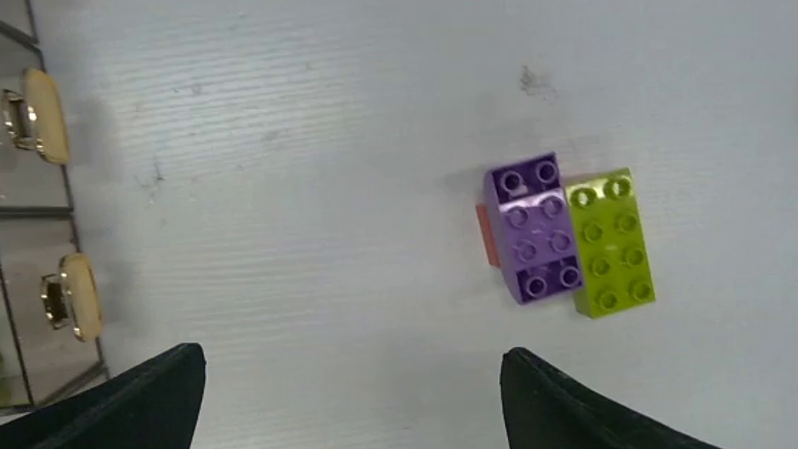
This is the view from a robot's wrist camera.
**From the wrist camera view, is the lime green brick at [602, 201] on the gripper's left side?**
no

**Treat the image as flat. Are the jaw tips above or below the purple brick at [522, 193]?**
below

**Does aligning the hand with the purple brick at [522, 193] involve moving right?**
yes

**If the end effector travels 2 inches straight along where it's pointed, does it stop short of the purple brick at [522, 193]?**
yes

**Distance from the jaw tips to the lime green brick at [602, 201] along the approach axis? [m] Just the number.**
0.11

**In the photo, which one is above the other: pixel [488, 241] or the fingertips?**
pixel [488, 241]

